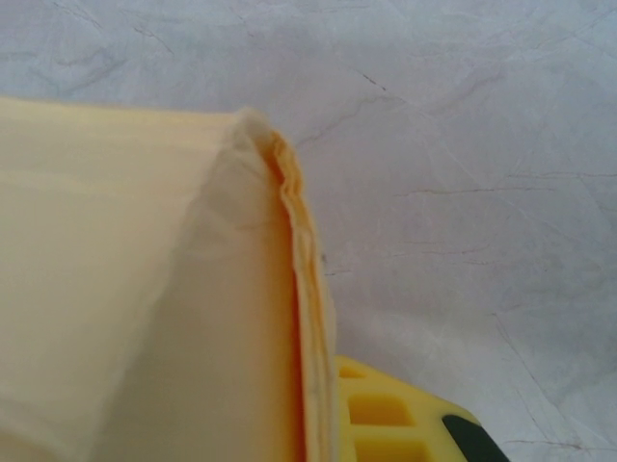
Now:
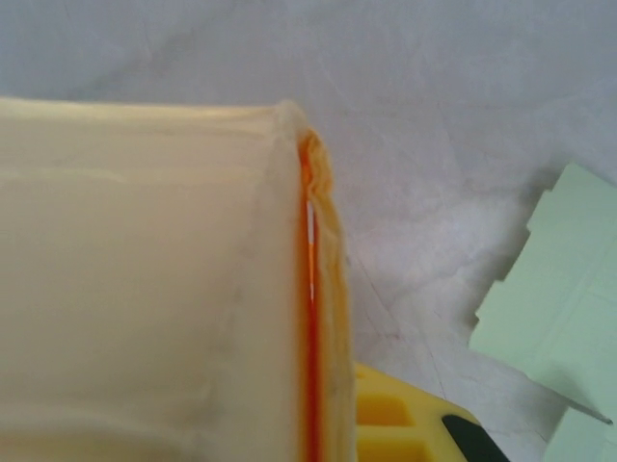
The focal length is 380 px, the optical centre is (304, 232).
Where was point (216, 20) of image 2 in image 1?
[343, 121]
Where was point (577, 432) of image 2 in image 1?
out of view
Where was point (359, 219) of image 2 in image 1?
[504, 298]
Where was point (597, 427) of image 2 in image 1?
out of view
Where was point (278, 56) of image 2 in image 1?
[402, 144]
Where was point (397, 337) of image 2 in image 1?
[578, 448]
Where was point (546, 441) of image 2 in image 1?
out of view
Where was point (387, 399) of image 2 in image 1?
on the gripper
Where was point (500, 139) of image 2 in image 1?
out of view
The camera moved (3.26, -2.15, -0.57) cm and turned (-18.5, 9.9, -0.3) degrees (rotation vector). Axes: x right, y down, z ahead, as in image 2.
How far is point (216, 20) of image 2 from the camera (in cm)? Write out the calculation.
Match in image 1: (343, 121)
Lens distortion: small
Without the rotation = (343, 121) rotated by (18.5, -9.9, 0.3) degrees = (279, -31)
Disparity in x = 279 − 216 = 63 px
Pixels from centre = 279 − 304 = -25 px
Depth = (focal length × move right − pixels from centre × move ahead) ÷ disparity = (380 × 3.26 − (-25) × (-0.57)) ÷ 63 = (1238.8 − 14.25) ÷ 63 = 1224.55 ÷ 63 = 19.4 cm
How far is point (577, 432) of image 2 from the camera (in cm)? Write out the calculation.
Match in image 1: out of view, so can't triangulate
Estimated depth ≈ 17.2 cm
